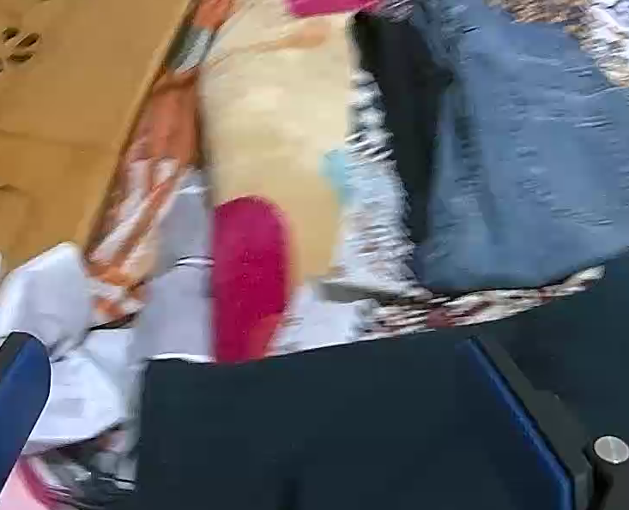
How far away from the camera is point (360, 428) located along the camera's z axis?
0.773ft

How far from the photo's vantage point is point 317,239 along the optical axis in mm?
322

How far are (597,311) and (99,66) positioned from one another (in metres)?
0.434

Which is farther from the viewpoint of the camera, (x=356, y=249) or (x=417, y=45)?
(x=417, y=45)

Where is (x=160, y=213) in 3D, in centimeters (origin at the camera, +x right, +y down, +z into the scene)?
(-12.0, -3.2, 40.0)

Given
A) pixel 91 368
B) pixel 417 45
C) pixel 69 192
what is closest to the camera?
pixel 91 368

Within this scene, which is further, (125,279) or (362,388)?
(125,279)

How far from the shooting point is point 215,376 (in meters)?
0.252

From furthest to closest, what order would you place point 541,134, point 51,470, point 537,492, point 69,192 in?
point 541,134, point 69,192, point 51,470, point 537,492

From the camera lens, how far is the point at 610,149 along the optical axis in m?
0.392

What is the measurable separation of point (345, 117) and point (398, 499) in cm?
29.7

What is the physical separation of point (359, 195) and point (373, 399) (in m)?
0.161

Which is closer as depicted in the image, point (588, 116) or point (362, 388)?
point (362, 388)

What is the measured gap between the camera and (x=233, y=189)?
1.121 feet

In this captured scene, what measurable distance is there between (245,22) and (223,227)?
275 mm

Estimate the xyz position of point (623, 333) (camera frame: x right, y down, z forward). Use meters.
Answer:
(0.169, 0.046, 0.250)

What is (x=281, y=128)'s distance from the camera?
37.7cm

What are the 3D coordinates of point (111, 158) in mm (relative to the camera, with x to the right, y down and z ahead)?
(-153, -72, 373)

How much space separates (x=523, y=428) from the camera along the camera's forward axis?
8.7 cm

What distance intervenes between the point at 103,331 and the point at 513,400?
0.327 m

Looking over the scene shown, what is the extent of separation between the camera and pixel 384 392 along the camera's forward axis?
9.59 inches

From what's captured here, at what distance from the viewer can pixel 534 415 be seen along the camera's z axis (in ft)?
0.288

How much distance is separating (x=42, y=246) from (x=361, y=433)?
239mm
